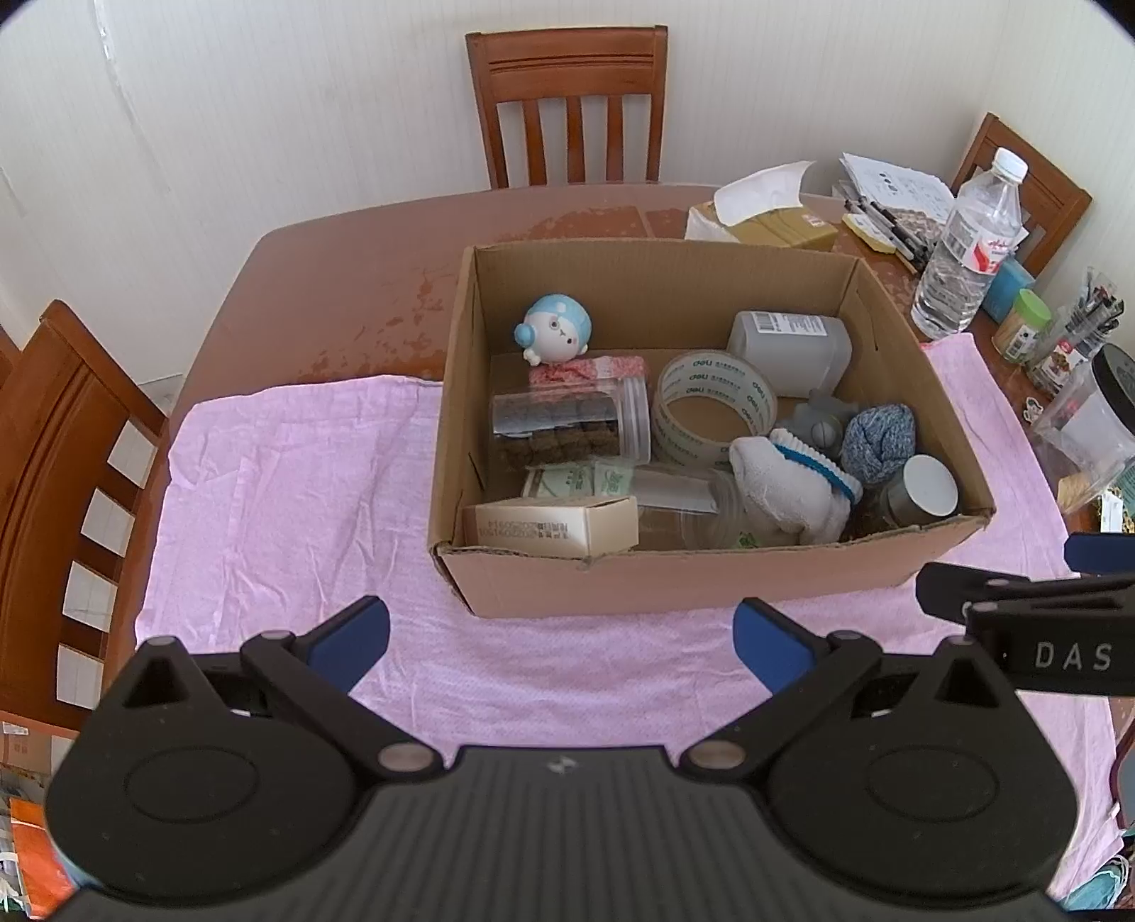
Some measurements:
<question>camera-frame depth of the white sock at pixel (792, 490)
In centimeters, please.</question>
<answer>26.1 centimeters or so.</answer>
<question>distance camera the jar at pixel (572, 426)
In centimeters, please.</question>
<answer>Roughly 30.3 centimeters.</answer>
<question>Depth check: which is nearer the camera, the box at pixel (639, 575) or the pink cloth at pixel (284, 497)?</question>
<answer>That's the box.</answer>
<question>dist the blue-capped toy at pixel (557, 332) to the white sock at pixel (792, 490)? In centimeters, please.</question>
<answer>Straight line: 17.8 centimeters.</answer>
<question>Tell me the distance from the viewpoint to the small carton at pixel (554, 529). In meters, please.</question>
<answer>0.226 meters.</answer>
